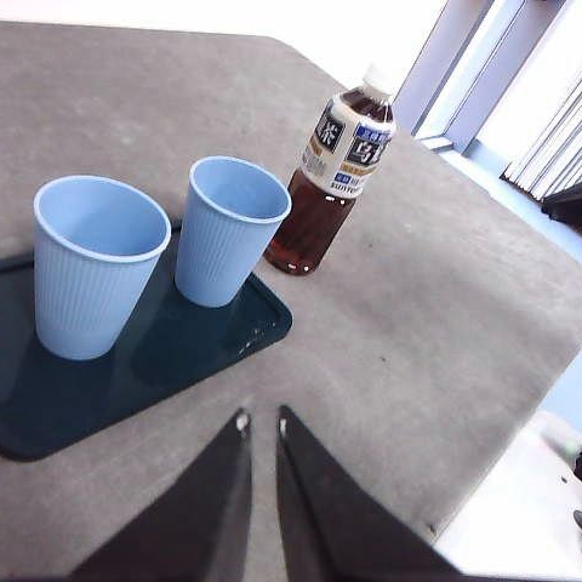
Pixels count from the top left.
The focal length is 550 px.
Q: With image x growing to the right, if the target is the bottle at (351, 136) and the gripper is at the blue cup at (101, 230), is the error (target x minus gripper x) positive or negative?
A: Positive
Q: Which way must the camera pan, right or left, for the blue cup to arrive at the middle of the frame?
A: Left
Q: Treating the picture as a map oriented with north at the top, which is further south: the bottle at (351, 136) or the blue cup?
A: The blue cup
